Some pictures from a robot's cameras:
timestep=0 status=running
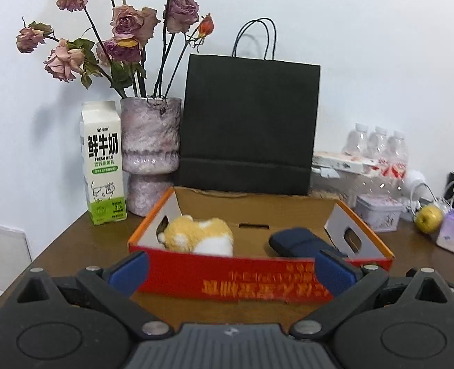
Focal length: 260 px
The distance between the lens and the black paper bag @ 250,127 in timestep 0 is 47.1 centimetres.
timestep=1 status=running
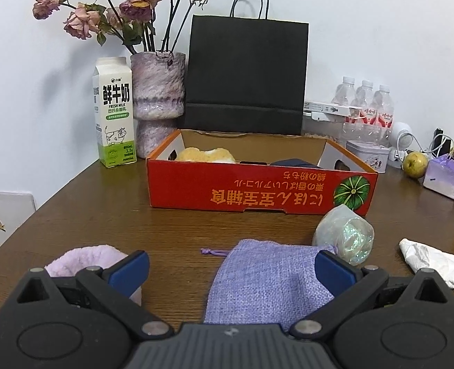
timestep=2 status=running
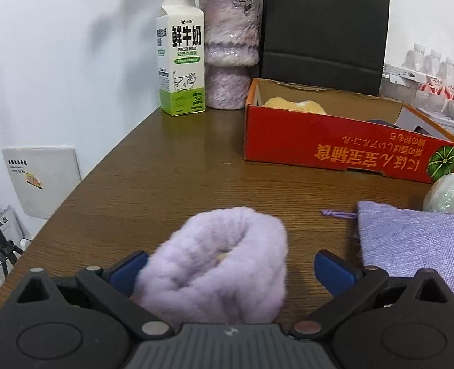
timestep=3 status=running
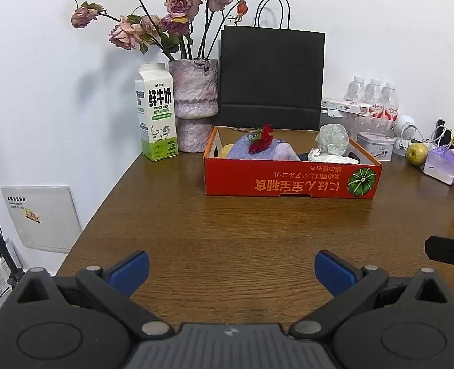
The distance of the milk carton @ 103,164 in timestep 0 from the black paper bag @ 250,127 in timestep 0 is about 28.0 centimetres.
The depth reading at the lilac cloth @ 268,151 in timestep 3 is 46.9 centimetres.
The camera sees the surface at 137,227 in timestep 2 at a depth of 21.6 centimetres.
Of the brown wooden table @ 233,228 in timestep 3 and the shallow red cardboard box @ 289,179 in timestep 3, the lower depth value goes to the brown wooden table.
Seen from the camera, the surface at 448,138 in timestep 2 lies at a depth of 29.2 centimetres.
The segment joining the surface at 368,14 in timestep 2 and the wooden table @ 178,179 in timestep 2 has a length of 47.5 centimetres.
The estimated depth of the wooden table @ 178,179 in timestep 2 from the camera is 28.4 centimetres.
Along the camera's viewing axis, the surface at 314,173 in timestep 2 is 30.1 centimetres out.
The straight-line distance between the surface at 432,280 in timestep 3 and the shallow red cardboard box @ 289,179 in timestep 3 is 37.1 centimetres.
